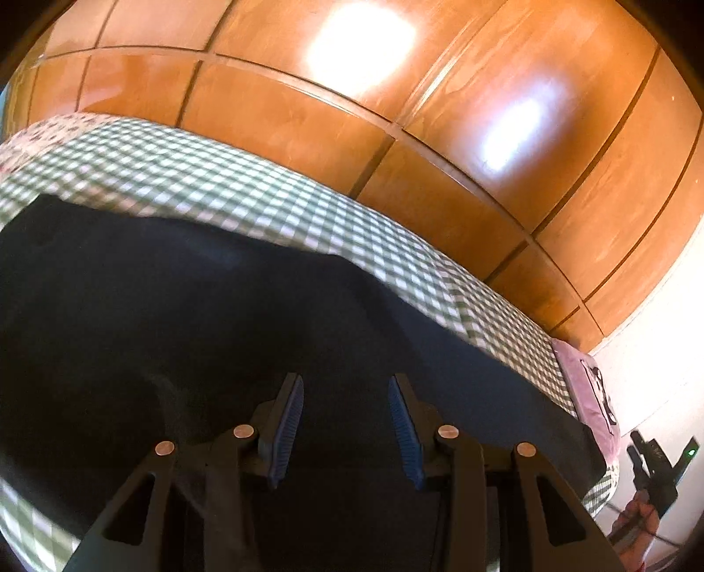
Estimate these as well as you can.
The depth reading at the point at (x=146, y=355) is 13 cm.
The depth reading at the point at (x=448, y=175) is 45 cm.
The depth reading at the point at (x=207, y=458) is 6 cm.
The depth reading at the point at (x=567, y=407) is 42 cm.
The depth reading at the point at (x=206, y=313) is 17 cm.
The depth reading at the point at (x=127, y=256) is 15 cm.
